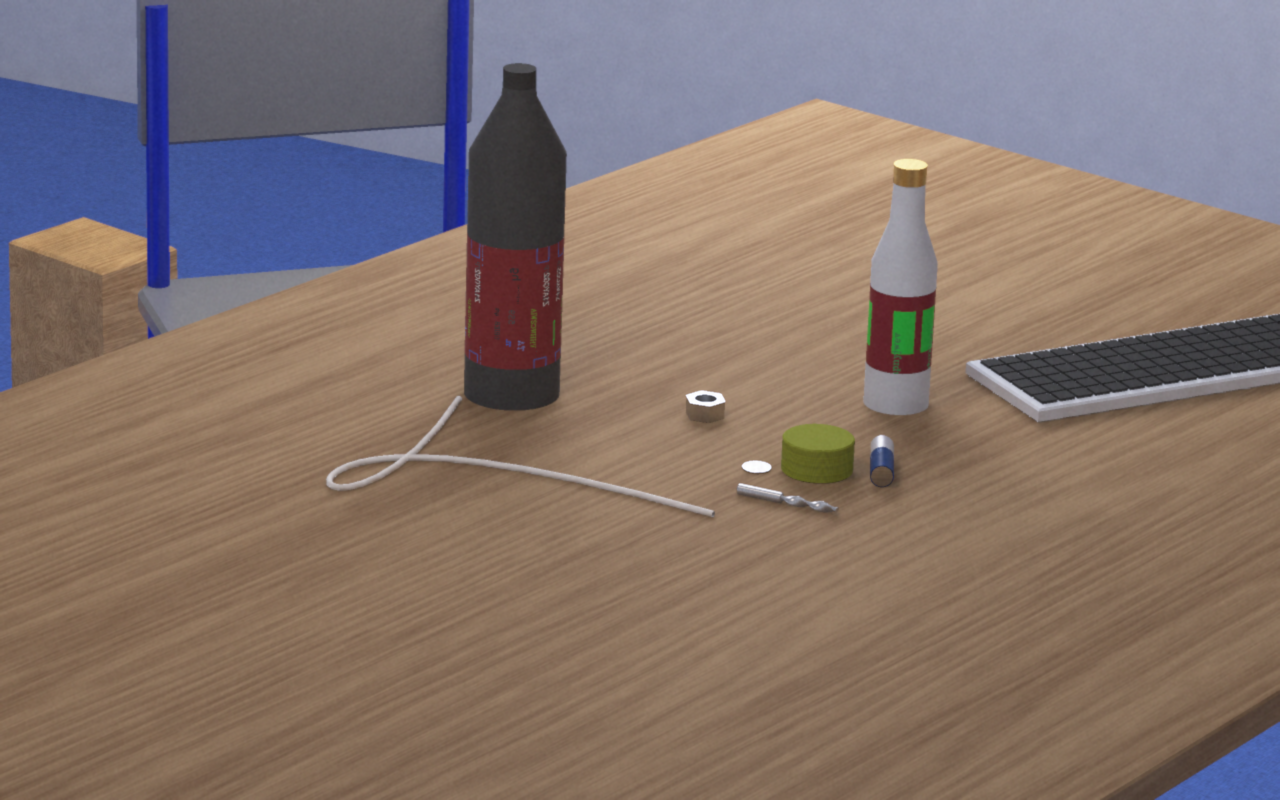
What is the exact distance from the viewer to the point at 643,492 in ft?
12.000

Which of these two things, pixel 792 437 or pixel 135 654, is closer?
pixel 135 654

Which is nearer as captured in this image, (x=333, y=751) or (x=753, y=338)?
(x=333, y=751)

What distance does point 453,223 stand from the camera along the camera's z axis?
17.475 feet

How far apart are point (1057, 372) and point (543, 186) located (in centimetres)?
52.7

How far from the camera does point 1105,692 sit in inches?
131.11

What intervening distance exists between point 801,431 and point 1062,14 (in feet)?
9.600

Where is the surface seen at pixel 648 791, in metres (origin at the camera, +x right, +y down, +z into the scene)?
(0.006, 0.291, 3.145)

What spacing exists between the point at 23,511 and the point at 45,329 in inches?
82.56

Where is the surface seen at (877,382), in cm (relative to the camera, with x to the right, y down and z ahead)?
(21.7, -1.6, 385.6)

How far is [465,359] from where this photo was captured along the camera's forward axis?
385.5 cm

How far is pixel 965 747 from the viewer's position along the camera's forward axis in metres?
3.231

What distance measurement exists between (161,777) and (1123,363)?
46.95 inches

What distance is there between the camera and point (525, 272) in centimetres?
378.9

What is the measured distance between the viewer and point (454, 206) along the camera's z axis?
531.8 centimetres

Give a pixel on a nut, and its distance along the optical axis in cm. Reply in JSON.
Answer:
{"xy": [705, 407], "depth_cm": 382.1}

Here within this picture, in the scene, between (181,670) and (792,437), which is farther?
(792,437)

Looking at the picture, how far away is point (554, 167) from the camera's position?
3767 mm
